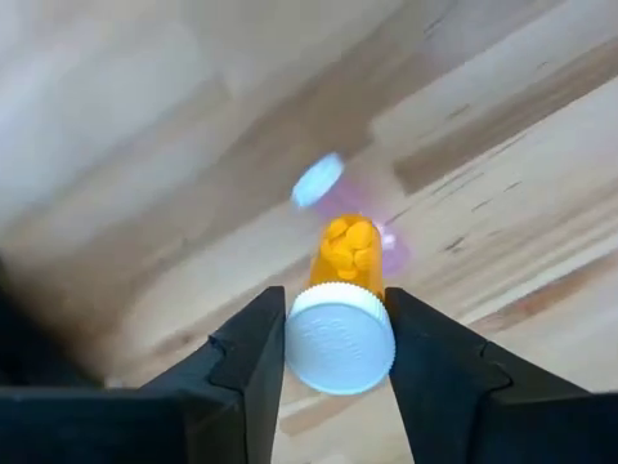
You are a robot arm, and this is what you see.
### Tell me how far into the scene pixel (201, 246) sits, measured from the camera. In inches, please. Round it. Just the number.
9

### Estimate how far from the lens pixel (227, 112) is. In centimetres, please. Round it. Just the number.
20

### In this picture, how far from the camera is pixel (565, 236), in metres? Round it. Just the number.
0.23

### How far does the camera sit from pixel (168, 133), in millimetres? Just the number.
199

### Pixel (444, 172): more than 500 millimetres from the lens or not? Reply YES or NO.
NO

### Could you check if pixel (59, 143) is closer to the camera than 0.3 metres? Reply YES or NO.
YES

